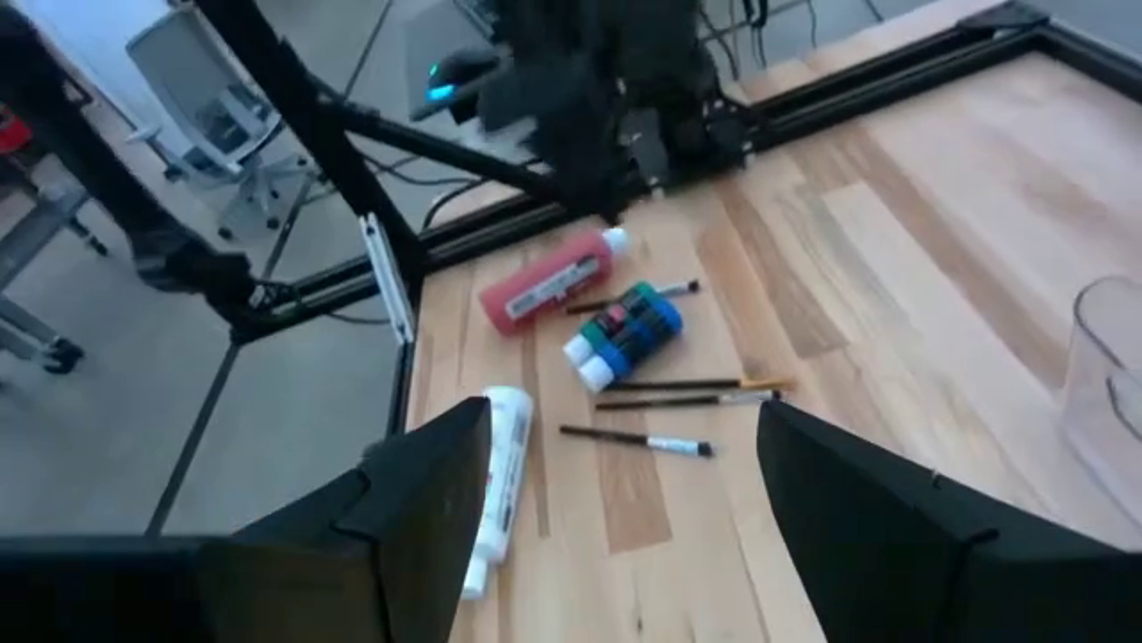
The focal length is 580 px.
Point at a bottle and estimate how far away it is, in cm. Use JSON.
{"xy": [577, 267], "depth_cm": 57.8}
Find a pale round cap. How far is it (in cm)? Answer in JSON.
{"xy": [596, 374], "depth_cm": 49.3}
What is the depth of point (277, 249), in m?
2.90
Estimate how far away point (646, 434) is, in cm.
46.5
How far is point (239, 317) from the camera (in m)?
0.75
